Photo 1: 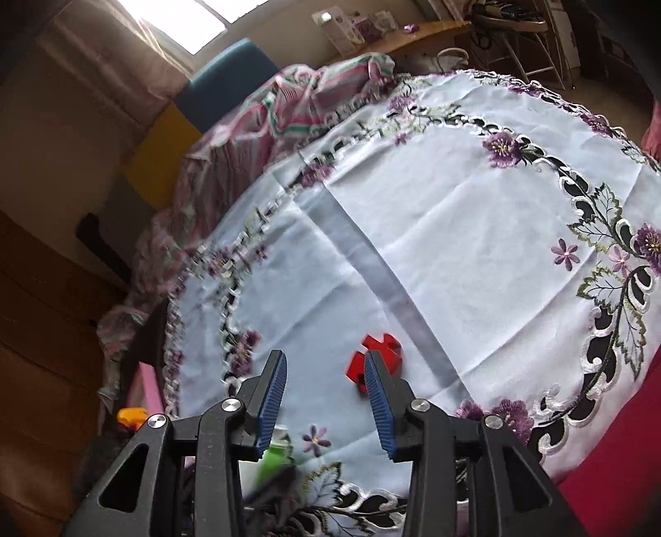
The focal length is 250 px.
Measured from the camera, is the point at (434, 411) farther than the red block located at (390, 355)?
No
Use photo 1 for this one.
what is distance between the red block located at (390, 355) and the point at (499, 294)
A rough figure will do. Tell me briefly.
Straight line: 98 millimeters.
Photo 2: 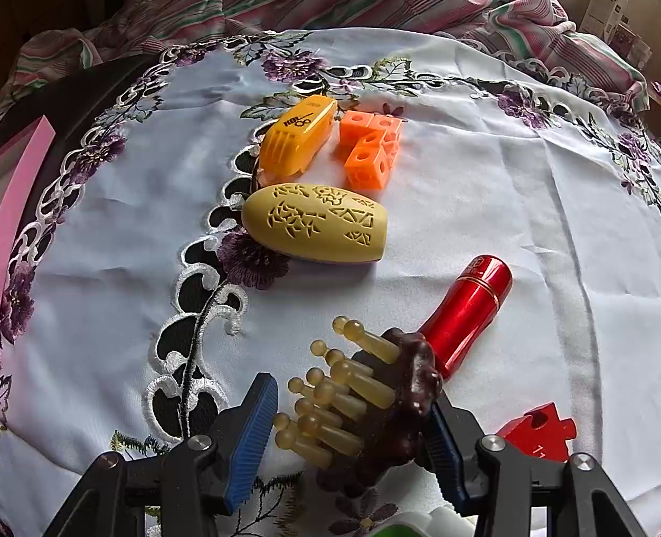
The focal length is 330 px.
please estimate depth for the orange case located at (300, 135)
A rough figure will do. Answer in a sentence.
The camera is 182 millimeters from the orange case located at (300, 135).
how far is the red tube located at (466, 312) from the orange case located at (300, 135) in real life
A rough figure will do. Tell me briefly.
Just about 135 millimeters.
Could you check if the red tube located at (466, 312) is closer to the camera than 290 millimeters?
Yes
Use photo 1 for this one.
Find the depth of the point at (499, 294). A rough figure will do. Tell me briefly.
Close to 161 millimeters.
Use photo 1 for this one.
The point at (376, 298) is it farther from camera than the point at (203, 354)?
No
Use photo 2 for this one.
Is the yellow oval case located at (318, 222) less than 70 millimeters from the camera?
No
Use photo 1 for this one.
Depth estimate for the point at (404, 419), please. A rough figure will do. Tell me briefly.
74 millimeters.
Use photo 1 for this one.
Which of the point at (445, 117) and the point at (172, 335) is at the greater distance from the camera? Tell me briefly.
Farther: the point at (172, 335)
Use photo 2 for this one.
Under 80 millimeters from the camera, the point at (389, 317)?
No
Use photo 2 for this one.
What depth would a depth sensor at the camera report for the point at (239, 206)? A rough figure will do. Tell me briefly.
Looks like 187 millimeters.
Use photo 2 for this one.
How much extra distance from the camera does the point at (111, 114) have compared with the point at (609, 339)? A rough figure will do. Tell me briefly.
Around 100 millimeters, I think.
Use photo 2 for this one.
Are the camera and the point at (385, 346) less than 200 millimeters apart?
Yes
